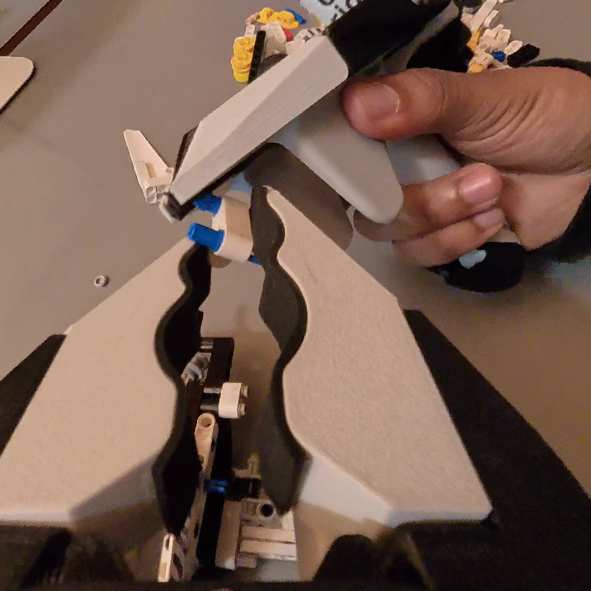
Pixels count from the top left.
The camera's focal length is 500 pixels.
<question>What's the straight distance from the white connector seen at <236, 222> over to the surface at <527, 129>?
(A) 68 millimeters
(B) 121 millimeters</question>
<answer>B</answer>
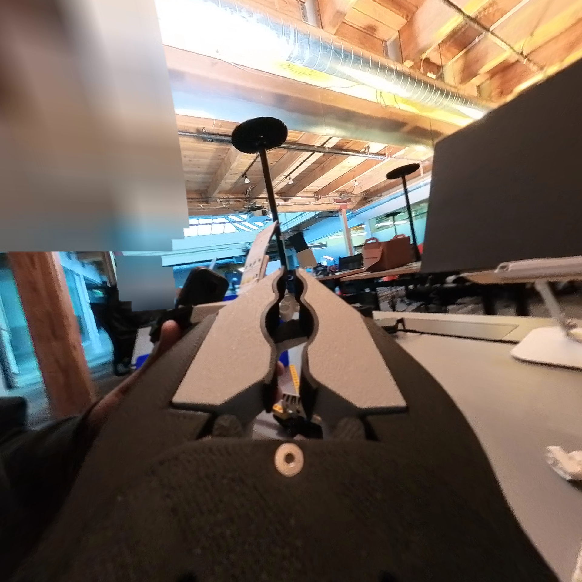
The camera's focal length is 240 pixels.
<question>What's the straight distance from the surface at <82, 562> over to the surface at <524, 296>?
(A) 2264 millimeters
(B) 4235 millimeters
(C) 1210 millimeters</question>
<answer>A</answer>
